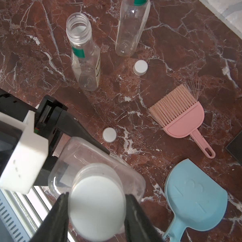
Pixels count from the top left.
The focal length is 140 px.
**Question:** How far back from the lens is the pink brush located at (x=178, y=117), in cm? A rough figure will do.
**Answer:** about 41 centimeters

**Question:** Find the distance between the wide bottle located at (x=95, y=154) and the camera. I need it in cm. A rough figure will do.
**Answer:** about 13 centimeters

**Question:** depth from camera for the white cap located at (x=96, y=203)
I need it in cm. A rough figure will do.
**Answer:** about 9 centimeters

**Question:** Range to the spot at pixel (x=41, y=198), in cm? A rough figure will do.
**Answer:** about 33 centimeters

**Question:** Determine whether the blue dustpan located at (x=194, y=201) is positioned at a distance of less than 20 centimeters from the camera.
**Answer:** no

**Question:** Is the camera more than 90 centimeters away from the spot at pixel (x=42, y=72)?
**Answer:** no

